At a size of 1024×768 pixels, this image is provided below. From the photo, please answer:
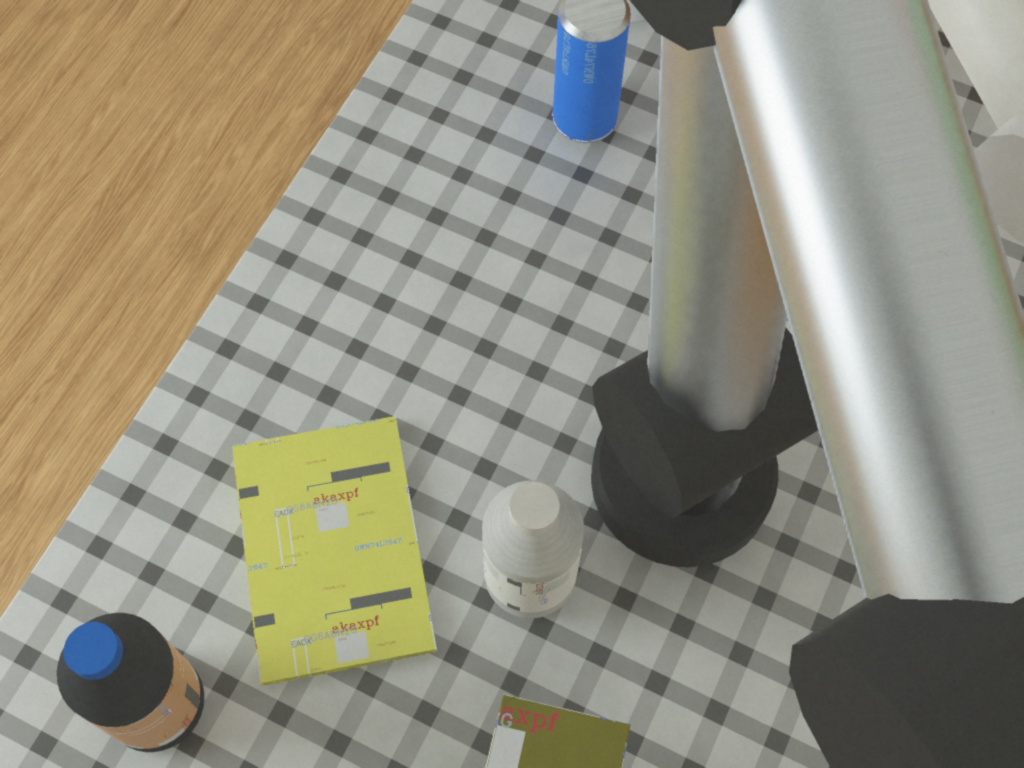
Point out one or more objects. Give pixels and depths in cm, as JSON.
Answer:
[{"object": "book", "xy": [331, 551], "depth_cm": 91.8}, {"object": "bottle", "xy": [130, 682], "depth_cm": 76.6}]

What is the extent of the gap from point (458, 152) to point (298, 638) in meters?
0.413

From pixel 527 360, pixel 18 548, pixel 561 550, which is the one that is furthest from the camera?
pixel 18 548

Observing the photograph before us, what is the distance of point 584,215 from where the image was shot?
1.045 m

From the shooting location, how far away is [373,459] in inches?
37.30

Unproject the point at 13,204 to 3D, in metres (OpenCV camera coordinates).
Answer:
(-0.787, -0.283, 2.085)

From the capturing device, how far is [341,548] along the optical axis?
0.919m

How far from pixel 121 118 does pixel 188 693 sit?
1521 mm

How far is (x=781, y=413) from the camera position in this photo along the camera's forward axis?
2.598ft

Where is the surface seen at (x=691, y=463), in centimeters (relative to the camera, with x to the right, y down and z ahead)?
(10.6, 4.7, 77.6)

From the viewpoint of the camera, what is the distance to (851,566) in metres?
0.925

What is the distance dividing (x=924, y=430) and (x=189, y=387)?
2.204ft

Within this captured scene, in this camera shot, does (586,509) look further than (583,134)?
No

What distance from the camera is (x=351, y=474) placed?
0.942 meters

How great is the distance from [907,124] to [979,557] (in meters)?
0.142

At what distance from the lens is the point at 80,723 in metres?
0.877

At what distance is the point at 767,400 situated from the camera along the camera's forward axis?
2.574 feet

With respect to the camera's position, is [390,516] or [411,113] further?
[411,113]
